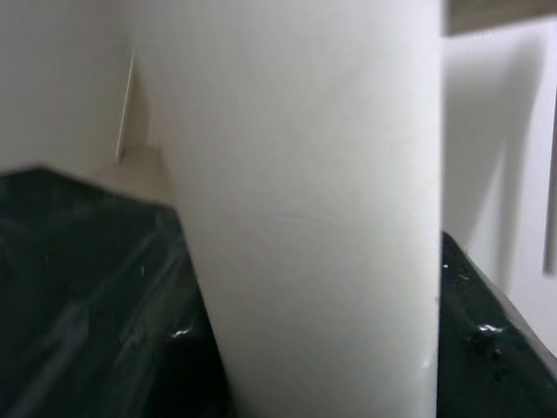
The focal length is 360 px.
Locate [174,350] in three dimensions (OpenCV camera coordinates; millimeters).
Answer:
(-16, 21, 53)

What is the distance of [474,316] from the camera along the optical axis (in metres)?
0.057

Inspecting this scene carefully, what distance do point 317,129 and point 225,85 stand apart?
12 mm

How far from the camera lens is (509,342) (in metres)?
0.057

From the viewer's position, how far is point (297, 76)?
0.041 metres

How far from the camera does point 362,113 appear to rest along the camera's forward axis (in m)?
0.044

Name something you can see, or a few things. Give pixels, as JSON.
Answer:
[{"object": "white leg", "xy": [305, 219]}]

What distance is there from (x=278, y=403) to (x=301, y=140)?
0.041 meters

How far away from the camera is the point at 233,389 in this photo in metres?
0.058

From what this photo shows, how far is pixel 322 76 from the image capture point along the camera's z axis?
41 mm

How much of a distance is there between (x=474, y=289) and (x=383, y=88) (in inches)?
1.48

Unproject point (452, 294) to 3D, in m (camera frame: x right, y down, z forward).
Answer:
(0.029, 0.014, 0.059)

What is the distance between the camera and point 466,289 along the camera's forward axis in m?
0.059

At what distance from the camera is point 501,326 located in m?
0.055
